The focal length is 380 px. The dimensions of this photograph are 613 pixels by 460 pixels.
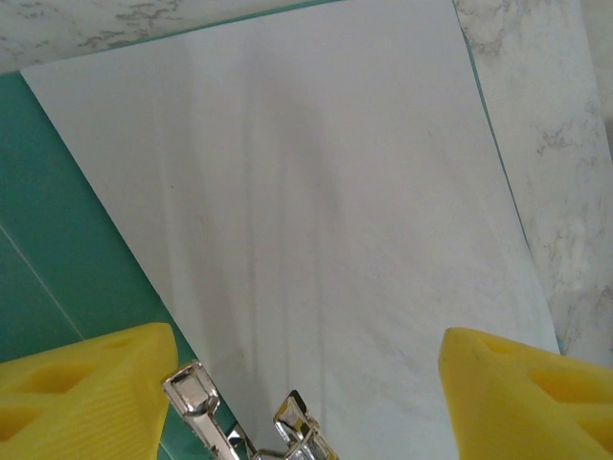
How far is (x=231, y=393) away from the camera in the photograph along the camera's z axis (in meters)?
0.108

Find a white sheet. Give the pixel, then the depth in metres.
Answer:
(316,192), 0.134 metres

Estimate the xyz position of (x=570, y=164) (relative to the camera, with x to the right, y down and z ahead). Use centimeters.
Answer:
(23.0, -5.5, 32.1)

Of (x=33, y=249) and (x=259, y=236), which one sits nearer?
(x=33, y=249)

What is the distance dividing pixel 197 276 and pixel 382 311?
0.080 m

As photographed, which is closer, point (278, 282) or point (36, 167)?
point (36, 167)

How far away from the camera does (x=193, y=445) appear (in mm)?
99

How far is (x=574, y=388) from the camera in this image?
6.8 centimetres

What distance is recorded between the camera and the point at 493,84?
9.24 inches

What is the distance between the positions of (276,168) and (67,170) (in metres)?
0.059

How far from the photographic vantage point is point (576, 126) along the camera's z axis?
33.8cm

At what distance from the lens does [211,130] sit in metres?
0.110

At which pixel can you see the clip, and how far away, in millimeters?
[203,414], 92 millimeters

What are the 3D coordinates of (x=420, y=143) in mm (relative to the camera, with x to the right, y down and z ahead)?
(54, -40, 177)

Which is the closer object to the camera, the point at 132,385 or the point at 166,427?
the point at 132,385

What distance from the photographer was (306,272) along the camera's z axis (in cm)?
12.8

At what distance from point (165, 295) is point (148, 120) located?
46 mm

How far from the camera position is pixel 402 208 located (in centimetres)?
16.5
